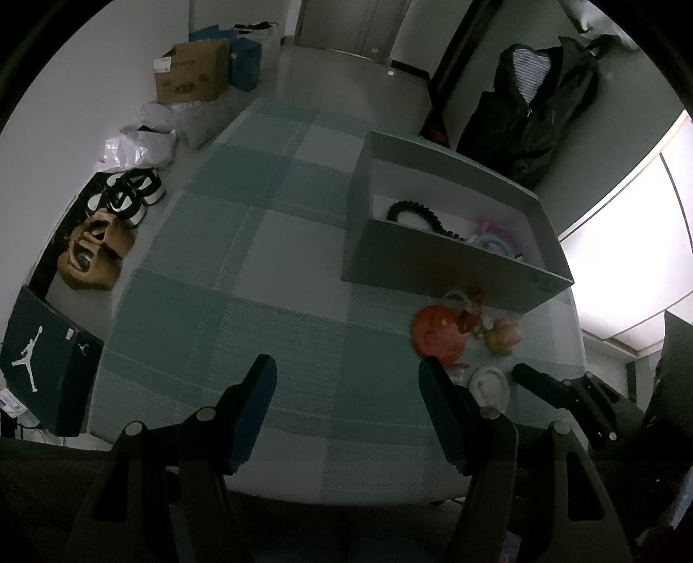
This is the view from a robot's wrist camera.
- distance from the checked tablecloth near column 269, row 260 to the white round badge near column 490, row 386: 181 mm
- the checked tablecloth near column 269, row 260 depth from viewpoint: 170 mm
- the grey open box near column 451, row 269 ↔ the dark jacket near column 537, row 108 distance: 480 mm
